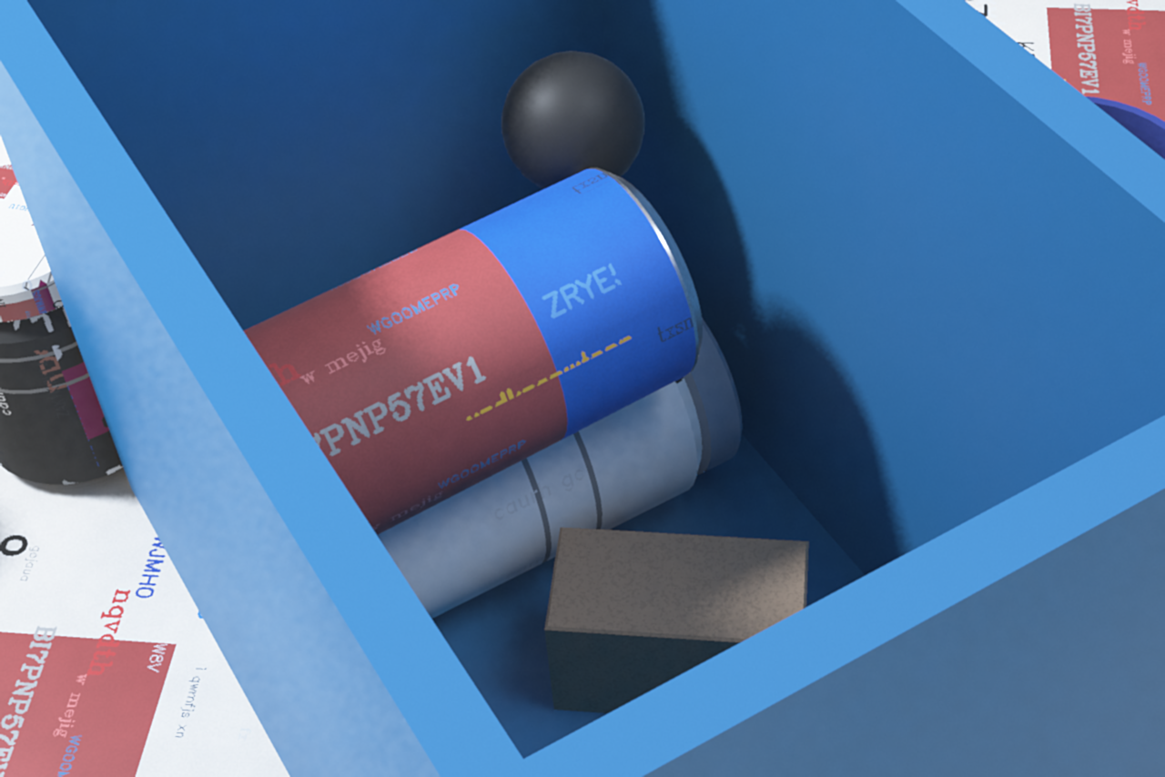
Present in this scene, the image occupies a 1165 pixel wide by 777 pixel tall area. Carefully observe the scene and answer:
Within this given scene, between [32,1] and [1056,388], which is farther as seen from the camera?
[32,1]

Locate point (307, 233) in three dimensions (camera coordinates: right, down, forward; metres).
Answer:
(-0.087, -0.049, 0.586)

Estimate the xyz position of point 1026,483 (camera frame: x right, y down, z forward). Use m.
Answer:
(0.114, 0.024, 0.478)

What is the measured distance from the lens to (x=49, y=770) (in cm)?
56.5

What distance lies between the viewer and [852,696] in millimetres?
326

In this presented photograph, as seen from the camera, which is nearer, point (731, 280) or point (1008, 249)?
point (1008, 249)

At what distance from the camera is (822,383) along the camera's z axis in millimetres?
562

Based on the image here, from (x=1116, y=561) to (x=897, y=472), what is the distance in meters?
0.194

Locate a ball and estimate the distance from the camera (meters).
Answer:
[572, 118], 0.536 meters

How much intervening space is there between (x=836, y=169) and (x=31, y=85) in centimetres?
20.7

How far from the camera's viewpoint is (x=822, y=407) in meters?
0.569

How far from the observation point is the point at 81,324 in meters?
0.543

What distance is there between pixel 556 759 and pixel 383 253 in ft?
1.069

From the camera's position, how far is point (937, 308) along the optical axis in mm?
481

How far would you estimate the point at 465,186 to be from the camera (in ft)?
1.998

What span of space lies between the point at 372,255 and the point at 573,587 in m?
0.137

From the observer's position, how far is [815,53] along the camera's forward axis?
482 millimetres

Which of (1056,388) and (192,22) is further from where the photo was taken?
(192,22)
